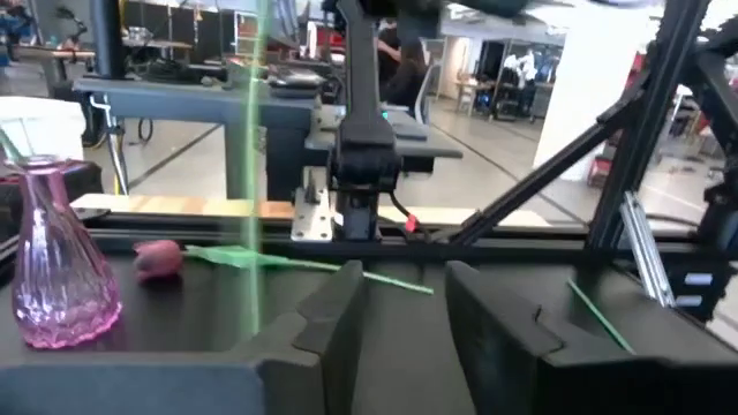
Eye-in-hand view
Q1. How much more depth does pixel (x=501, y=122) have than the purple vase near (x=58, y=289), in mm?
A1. 4959

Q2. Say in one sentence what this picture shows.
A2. A robot gripper's view of a black table with a pink-purple glass vase and an artificial flower lying on it, in a workshop-like room.

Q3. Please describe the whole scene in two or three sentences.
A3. A dark gripper with two fingers reaches over a black tabletop where an artificial flower with a pinkish-red bloom and a green stem is lying. A ribbed pink-purple glass vase stands on the left, and another green stem is partly visible on the right. Behind the table is a busy workshop or lab with desks, equipment and a pale floor.

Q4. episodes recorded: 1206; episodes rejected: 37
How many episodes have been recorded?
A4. 1206 episodes

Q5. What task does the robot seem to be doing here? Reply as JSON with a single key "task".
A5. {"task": "picking up artificial flowers and putting them in a vase"}

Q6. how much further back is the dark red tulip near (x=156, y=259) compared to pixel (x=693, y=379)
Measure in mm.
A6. 338

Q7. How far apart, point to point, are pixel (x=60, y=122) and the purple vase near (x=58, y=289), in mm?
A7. 2605

